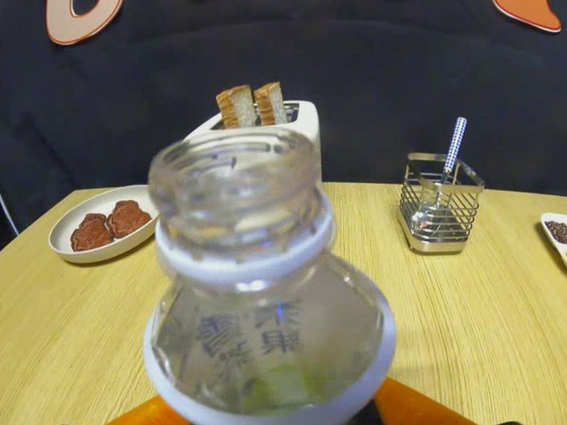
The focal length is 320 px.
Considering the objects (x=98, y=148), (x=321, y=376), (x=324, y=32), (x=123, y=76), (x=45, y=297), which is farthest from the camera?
(x=98, y=148)

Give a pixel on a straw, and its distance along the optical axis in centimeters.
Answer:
(456, 146), 33.8 centimeters

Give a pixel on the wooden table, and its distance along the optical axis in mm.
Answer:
[515, 357], 183 mm

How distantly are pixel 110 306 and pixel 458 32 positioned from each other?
1.994ft

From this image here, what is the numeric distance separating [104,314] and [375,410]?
27.4cm

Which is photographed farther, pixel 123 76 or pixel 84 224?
pixel 123 76

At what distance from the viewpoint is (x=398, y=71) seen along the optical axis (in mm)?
407

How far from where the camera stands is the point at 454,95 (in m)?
0.406

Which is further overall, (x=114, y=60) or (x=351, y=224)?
(x=114, y=60)

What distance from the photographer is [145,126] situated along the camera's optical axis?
0.546 m

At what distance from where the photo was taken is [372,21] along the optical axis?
371 mm

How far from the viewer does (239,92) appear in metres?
0.299

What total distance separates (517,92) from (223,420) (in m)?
0.574

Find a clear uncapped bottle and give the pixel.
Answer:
(267, 310)

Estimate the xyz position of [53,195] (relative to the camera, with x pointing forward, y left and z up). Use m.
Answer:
(0.678, 0.602, 0.072)

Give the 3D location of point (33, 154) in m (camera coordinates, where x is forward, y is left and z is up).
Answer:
(0.617, 0.639, 0.194)

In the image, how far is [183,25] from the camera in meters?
0.422

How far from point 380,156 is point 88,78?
588mm

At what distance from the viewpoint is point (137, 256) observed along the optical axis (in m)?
0.351

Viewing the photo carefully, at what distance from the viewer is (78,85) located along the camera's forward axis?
514 mm
